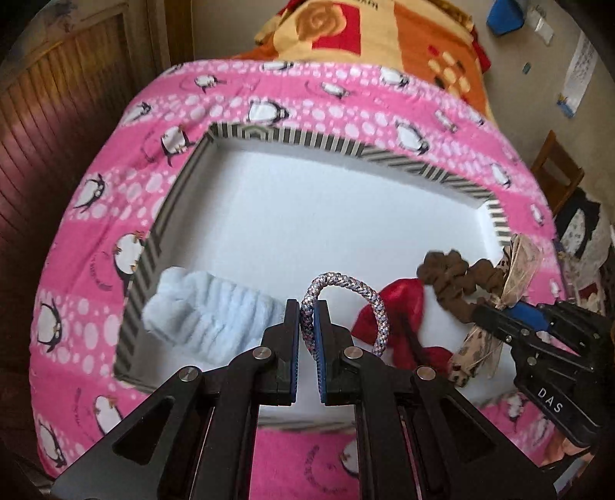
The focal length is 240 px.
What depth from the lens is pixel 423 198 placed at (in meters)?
0.230

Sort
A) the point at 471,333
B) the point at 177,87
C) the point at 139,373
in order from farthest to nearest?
the point at 177,87 > the point at 471,333 > the point at 139,373

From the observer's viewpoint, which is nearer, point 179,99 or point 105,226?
point 105,226

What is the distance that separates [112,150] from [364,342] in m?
0.327

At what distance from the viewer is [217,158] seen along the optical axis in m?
0.207

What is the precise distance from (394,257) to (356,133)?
0.531 ft

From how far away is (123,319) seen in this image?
10.6 centimetres

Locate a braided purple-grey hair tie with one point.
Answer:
(361,296)

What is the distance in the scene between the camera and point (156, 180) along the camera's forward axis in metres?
0.192

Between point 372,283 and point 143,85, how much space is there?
0.626 meters

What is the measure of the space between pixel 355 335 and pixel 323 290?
0.131 feet

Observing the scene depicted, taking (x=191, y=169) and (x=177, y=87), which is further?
(x=177, y=87)

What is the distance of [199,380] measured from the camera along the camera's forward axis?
0.063m

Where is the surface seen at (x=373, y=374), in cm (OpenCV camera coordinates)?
(2.2, 4.0, 6.7)

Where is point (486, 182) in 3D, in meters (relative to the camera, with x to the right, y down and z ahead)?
(0.281, -0.106, 0.275)

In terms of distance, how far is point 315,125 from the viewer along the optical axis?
9.92 inches

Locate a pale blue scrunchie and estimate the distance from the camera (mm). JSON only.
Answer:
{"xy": [208, 308], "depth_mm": 118}

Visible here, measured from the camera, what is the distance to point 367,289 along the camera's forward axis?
0.449ft

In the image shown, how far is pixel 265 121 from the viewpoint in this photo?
0.808ft

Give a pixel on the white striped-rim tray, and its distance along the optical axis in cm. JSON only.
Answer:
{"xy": [292, 139], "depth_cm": 20.6}

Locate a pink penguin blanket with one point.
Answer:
[96,239]
